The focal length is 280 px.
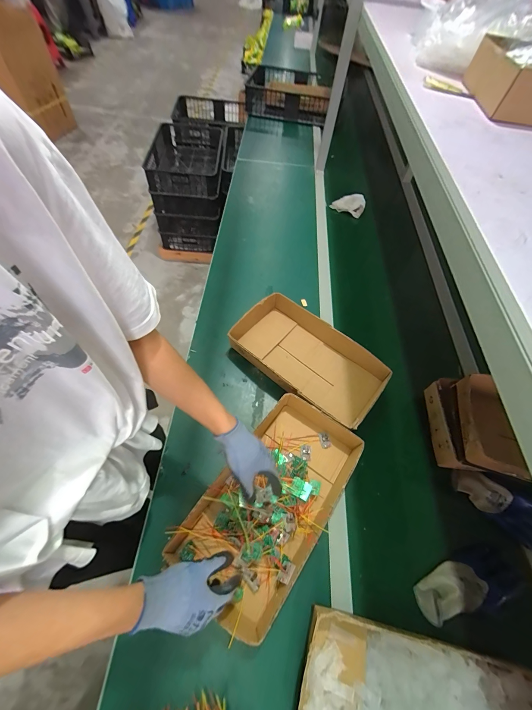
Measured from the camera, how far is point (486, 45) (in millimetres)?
529

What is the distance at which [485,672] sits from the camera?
1.595 ft

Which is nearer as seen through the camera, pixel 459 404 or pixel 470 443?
pixel 470 443

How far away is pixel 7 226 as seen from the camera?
0.208 m

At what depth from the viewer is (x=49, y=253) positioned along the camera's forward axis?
236mm

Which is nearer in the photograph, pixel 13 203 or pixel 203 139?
pixel 13 203

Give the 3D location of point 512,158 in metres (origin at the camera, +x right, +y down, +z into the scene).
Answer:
(0.361, -0.287, 0.408)

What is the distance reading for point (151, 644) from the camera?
1.728ft

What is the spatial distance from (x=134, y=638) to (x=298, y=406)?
1.854 feet

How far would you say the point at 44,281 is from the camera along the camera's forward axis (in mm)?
249

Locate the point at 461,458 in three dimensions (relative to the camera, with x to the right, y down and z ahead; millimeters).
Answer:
(444, 236, 636)

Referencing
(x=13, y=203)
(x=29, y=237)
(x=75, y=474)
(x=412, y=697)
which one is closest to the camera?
(x=13, y=203)

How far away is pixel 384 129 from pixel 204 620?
1.895 m

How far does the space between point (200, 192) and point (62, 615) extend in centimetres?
178.0

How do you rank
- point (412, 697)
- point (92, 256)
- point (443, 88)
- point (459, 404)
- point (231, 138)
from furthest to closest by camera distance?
point (231, 138) > point (459, 404) > point (443, 88) > point (412, 697) > point (92, 256)

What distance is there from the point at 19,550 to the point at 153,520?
1.033ft

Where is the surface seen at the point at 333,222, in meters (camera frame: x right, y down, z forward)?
(0.297, -0.588, 1.238)

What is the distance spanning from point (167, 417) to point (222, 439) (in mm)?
311

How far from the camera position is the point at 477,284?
0.319 metres

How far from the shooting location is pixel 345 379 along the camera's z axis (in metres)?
0.793

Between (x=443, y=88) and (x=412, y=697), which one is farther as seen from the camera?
(x=443, y=88)

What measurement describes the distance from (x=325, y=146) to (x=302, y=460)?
1.494 metres

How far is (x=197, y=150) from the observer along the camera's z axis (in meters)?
1.827
